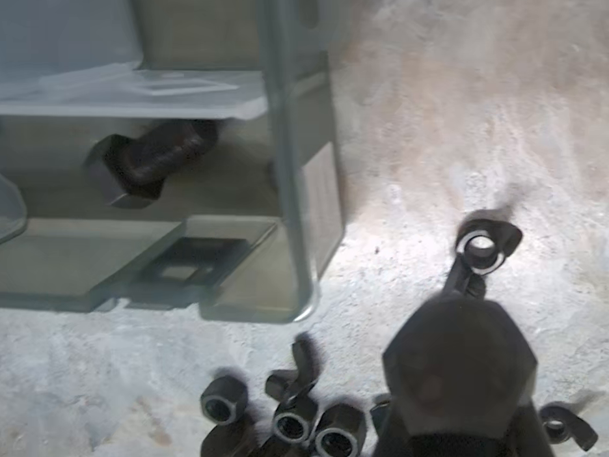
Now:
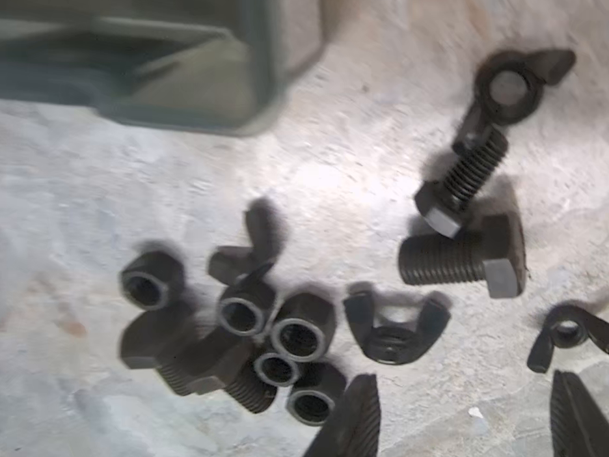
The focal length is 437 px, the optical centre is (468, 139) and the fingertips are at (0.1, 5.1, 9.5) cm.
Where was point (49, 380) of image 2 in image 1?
out of view
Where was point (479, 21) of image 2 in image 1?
[455, 200]
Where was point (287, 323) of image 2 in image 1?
[328, 431]
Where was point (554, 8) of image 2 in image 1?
[509, 188]
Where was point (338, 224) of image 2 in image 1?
[363, 349]
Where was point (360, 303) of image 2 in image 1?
[383, 411]
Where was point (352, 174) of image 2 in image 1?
[372, 311]
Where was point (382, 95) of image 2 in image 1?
[390, 254]
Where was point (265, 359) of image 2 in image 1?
out of view
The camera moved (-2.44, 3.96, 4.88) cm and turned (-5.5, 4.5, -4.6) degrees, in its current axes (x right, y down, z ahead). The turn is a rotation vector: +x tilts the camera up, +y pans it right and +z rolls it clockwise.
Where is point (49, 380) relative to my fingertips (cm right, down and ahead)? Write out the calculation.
In image 1: out of view, so can't triangulate
Depth by eye ≈ 20.5 cm
Right of the camera ≈ -19.8 cm
Down from the camera ≈ 10.5 cm
Offset = (right, down, depth) - fingertips = (-19.8, 10.5, 20.5) - (0.1, 5.1, 9.5) = (-19.9, 5.4, 11.0) cm
Between the fingers? no
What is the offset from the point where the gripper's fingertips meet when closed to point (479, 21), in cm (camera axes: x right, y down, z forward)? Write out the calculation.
In image 1: (455, 200)
Lens distortion: small, but non-square pixels can throw off triangulation
Depth by eye ≈ 13.6 cm
Right of the camera ≈ 0.4 cm
Down from the camera ≈ -3.4 cm
Offset = (right, down, depth) - fingertips = (0.4, -3.4, 13.6) - (0.1, 5.1, 9.5) = (0.3, -8.5, 4.1) cm
Between the fingers? no
